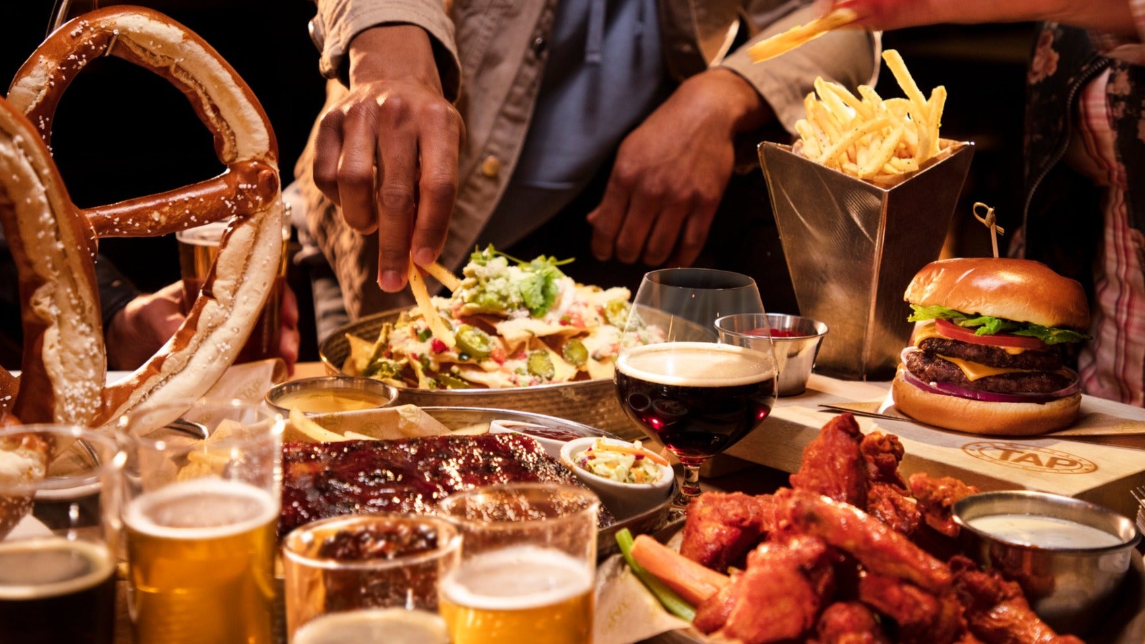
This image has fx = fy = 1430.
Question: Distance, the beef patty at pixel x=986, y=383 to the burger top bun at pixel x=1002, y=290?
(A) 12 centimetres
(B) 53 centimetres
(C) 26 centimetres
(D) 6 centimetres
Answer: D

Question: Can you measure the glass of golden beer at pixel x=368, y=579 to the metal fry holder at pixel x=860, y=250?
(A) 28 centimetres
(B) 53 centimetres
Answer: B

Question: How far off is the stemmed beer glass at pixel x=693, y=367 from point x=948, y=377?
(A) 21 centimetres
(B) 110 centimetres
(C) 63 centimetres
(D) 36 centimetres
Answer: A

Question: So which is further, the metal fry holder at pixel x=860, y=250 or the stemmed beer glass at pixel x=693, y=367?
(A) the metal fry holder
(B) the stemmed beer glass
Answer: A

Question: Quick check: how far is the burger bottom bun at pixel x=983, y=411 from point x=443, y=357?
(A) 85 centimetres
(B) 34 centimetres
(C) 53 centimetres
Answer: B

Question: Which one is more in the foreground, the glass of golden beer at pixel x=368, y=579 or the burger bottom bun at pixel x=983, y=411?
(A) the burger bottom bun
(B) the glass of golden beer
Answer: B

